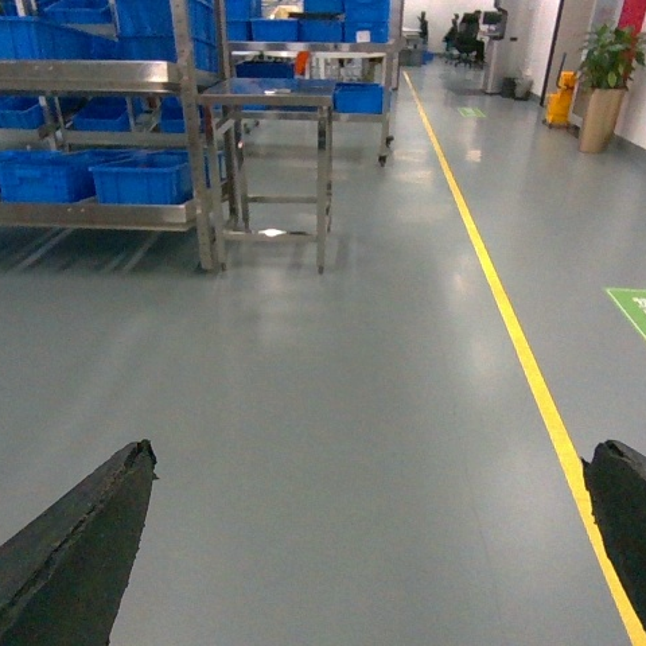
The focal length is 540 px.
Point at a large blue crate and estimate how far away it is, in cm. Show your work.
Position in the image: (156, 178)
Edges: (94, 178), (190, 178)
Apparent span = 190 − 94 = 96 px
Real span ≈ 39.0 cm
Distance from the camera = focal length × real span ÷ apparent span = 540 × 39.0 ÷ 96 = 219.4 cm
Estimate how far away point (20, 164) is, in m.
2.322
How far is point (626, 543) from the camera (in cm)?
8.8
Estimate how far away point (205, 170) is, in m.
2.307
